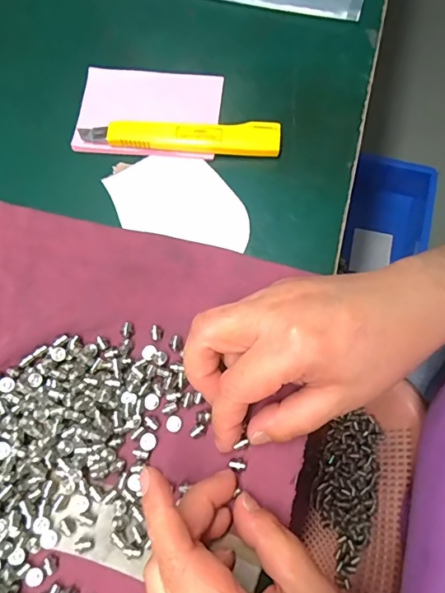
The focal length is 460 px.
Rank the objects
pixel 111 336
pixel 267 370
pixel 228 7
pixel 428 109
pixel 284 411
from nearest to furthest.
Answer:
pixel 267 370
pixel 284 411
pixel 111 336
pixel 228 7
pixel 428 109

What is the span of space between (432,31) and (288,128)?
145.2 centimetres

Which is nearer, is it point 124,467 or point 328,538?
point 124,467

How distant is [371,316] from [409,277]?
3.9cm

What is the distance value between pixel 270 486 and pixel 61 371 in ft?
0.433

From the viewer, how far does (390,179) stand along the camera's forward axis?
1.065 metres

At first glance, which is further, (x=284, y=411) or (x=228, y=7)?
(x=228, y=7)

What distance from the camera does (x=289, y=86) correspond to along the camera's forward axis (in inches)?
12.60

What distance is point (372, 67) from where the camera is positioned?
12.74 inches

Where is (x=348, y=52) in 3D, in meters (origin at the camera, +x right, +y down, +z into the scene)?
(0.089, -0.173, 0.324)

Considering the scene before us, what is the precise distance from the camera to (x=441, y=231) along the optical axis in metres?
1.852

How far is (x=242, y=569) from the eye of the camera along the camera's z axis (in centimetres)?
23.6

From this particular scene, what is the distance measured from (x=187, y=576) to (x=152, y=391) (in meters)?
0.098

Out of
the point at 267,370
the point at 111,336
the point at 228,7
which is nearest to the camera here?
the point at 267,370

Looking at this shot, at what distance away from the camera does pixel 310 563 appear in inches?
8.43

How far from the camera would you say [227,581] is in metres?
0.186

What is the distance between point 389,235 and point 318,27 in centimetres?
82.2

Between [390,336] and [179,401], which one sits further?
[179,401]

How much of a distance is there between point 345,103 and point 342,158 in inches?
1.70

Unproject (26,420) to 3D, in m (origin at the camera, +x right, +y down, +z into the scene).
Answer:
(-0.107, 0.068, 0.252)

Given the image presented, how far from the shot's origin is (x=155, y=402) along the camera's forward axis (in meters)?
0.258

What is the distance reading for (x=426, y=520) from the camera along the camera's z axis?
0.250m

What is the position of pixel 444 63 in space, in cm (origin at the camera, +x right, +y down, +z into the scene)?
(69.8, -73.4, 144.3)
